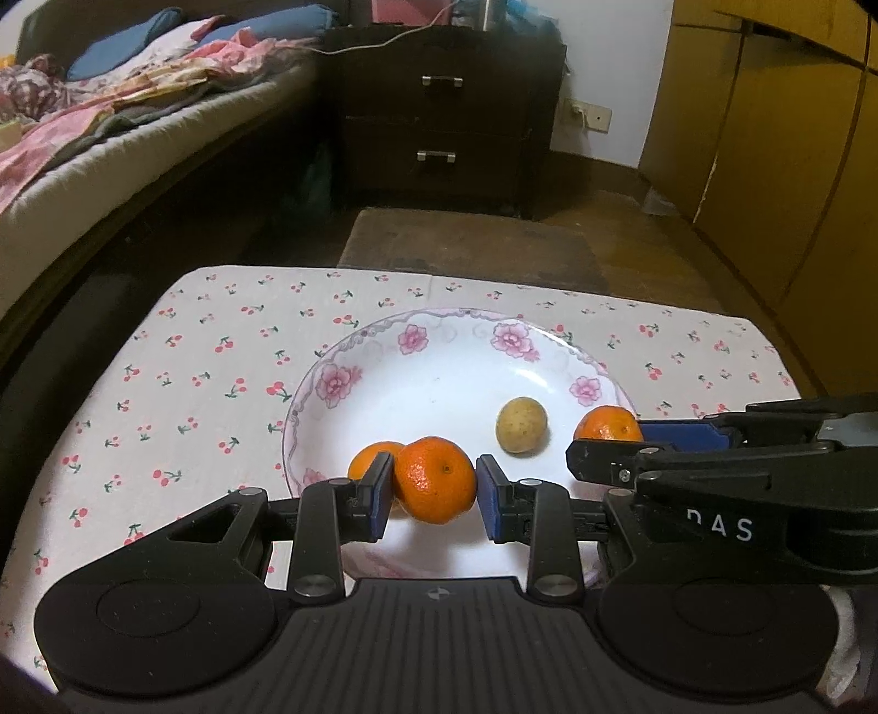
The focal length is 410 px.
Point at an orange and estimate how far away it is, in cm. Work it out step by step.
Pixel: (434, 477)
Edges: (412, 442), (455, 516)
Size in the image = sqrt((455 - 412)**2 + (516 - 442)**2) = 86 px
Actual size ~ 3.1 cm
Distance = focal length * actual size / size in the image = 410 * 3.1 / 86 = 14.8 cm
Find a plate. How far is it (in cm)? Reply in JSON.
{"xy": [406, 378], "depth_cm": 24.8}
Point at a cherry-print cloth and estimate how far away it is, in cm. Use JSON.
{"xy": [181, 422], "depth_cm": 22.0}
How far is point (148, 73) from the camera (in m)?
0.333
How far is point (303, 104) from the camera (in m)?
0.696
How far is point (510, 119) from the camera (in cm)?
83.9
